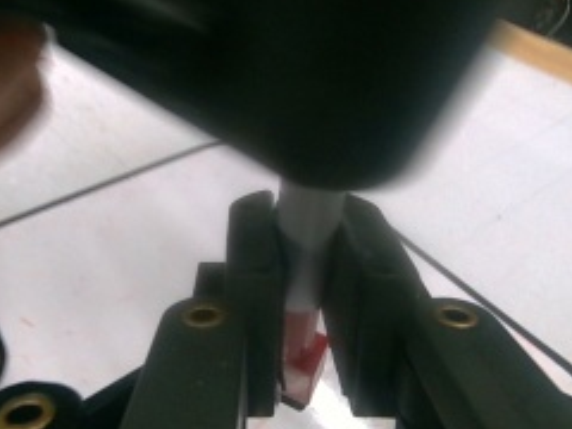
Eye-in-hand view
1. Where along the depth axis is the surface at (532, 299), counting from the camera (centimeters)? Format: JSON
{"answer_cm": 21.3}
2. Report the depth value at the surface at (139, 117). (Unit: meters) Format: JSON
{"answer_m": 0.293}
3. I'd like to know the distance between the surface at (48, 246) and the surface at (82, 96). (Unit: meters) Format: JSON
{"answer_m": 0.130}
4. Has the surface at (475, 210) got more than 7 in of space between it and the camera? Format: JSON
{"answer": true}
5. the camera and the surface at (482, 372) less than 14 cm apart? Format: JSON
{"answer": true}
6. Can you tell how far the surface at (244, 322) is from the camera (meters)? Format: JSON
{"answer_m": 0.076}
